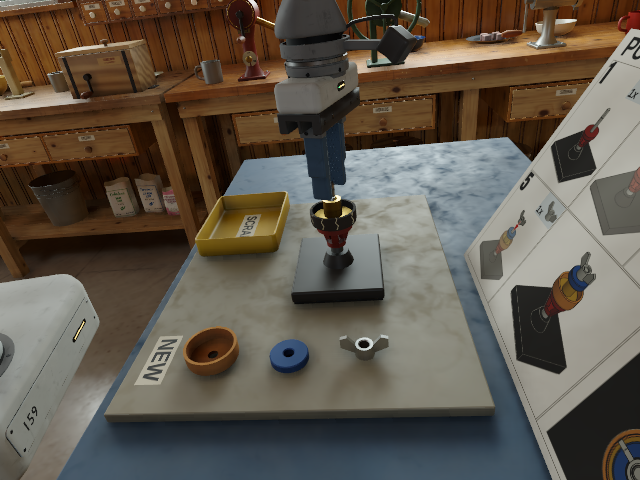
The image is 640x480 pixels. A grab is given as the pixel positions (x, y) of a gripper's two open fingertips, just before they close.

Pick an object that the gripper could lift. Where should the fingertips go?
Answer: [[363, 336], [365, 364]]

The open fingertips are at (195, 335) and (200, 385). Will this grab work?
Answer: Yes

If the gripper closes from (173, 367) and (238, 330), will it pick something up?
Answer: Yes

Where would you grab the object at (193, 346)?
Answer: [[176, 368], [248, 341]]

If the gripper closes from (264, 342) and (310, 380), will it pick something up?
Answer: Yes

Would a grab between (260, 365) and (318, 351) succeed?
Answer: Yes

